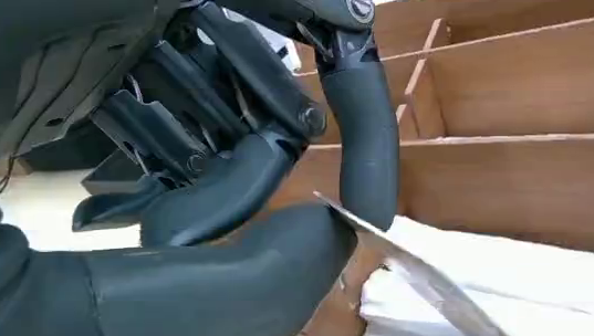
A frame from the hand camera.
Q: Depth check: which is nearer the camera, the surface at (575, 216) or the surface at (321, 180)? Use a full sentence.
A: Out of the surface at (575, 216) and the surface at (321, 180), closest to the camera is the surface at (575, 216).
Q: How far away from the viewer does the surface at (564, 30) sit? Use a full sentence.
A: From the look of it, the surface at (564, 30) is 6.9 inches from the camera.
Q: If I drew a straight line from the surface at (321, 180) to the surface at (529, 207), how long would it be? Use a full sentence.
A: Measured point to point, the surface at (321, 180) and the surface at (529, 207) are 3.6 inches apart.
Q: Check whether the distance from the camera to the surface at (529, 207) exceeds 4 inches. Answer yes or no.
A: yes
Q: Estimate how far the surface at (564, 30) lies from the surface at (575, 216) in the physical scene. Use a full sentence.
A: The straight-line distance between the surface at (575, 216) and the surface at (564, 30) is 2.7 inches.
